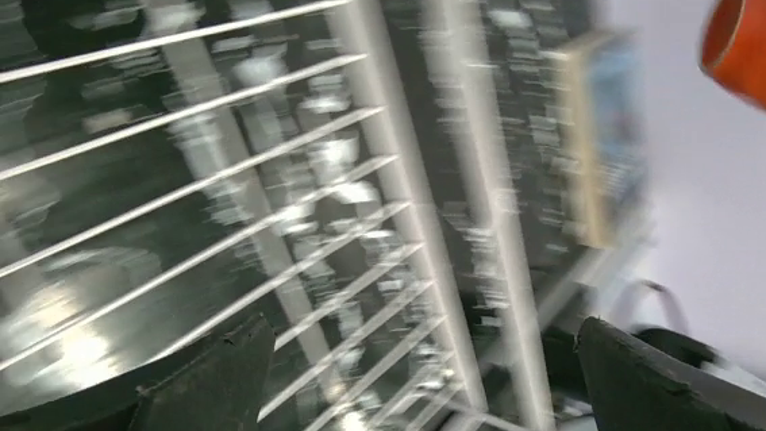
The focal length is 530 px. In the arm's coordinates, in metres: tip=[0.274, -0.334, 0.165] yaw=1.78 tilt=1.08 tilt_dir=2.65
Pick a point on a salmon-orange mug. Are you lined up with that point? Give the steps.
Salmon-orange mug: at (763, 54)
Where the gripper would land if lowered straight down: (179, 267)
Error right in the picture ≈ 0.137 m
Error up in the picture ≈ 0.092 m
Picture right, in the arm's axes = (cos(yaw), sin(yaw)) = (cos(1.78), sin(1.78)) = (-0.208, 0.978)
Picture up, in the arm's axes = (-sin(yaw), cos(yaw)) = (-0.978, -0.208)
Move = error right × picture right + error up × picture up = 0.137 × (-0.208, 0.978) + 0.092 × (-0.978, -0.208) = (-0.118, 0.115) m
Goal = tip + move = (0.274, -0.334) + (-0.118, 0.115) = (0.156, -0.219) m
Length of the move = √((-0.118)² + 0.115²) = 0.165 m
Lined up (within 0.02 m)? 0.165 ≥ 0.02, so no
